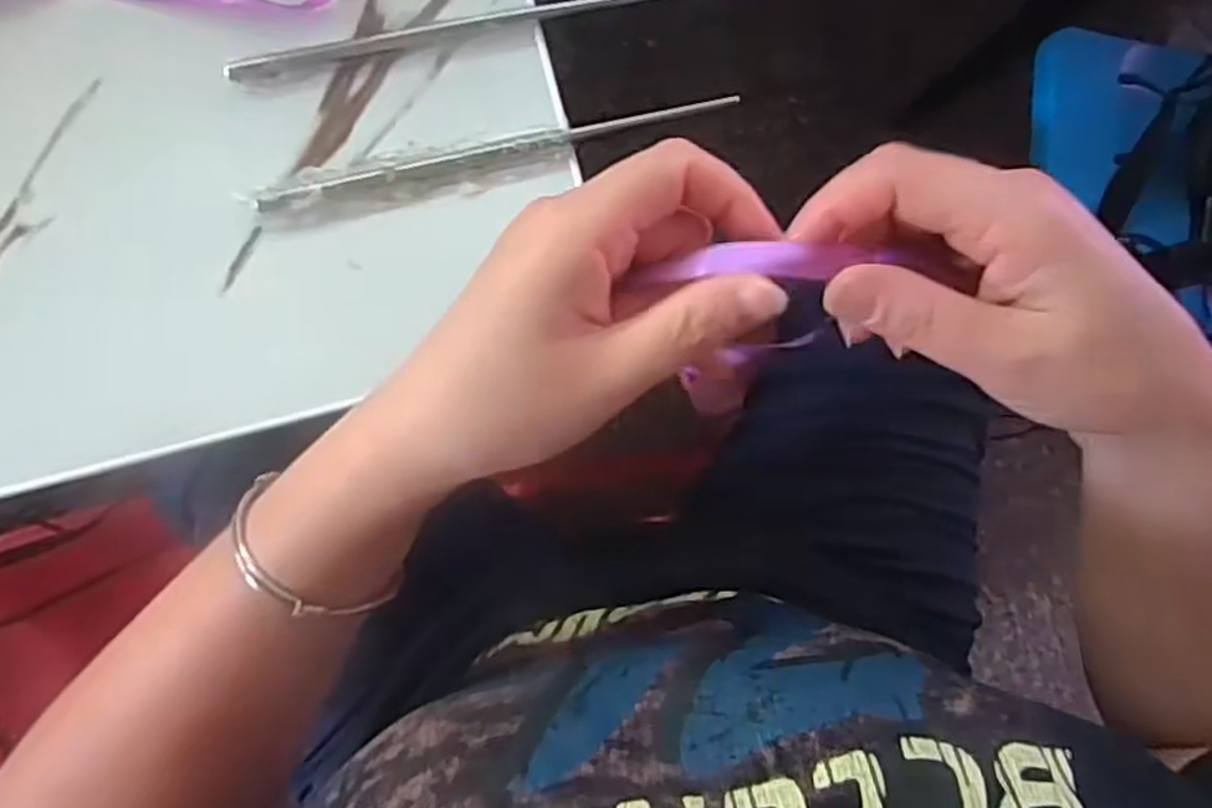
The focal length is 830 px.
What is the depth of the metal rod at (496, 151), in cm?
31.5
